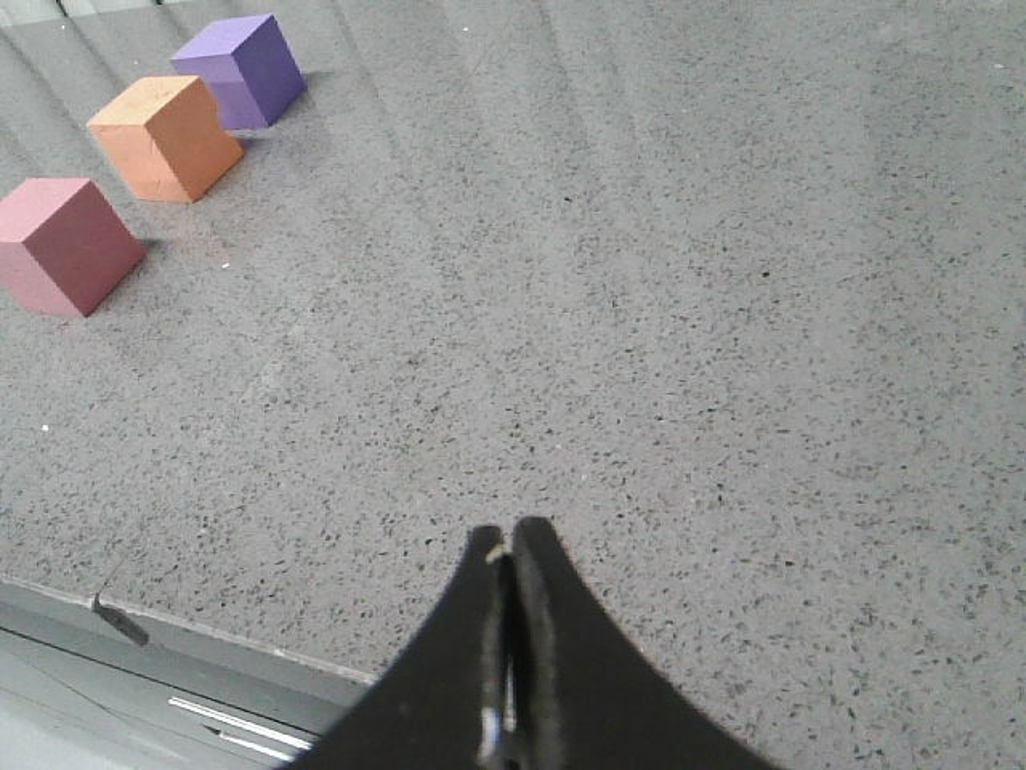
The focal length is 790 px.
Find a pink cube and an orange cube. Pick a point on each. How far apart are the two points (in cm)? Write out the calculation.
Pink cube: pixel (69, 249), depth: about 46.7 cm
Orange cube: pixel (157, 132), depth: about 51.7 cm
Offset in the image plane: about 8.8 cm
Depth offset = 51.7 - 46.7 = 5.0 cm
Straight-line distance = sqrt(offset in the image plane^2 + depth offset^2) = sqrt(8.8^2 + 5.0^2) = 10.1 cm
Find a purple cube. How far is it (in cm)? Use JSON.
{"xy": [244, 60], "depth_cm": 57.4}
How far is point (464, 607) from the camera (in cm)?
8.8
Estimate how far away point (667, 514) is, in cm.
28.8
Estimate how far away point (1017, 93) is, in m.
0.400
